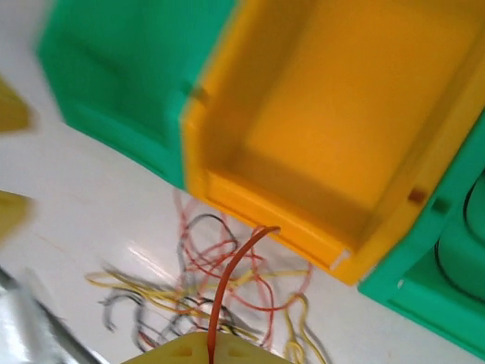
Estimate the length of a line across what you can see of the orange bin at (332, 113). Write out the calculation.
True size ~ 12.1 cm
Opposite edges: (228, 29), (452, 157)
Apparent size = sqrt((452 - 228)**2 + (157 - 29)**2) = 258 px
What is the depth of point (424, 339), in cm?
22.6
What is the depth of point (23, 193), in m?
0.339
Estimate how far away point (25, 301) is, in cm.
32.8
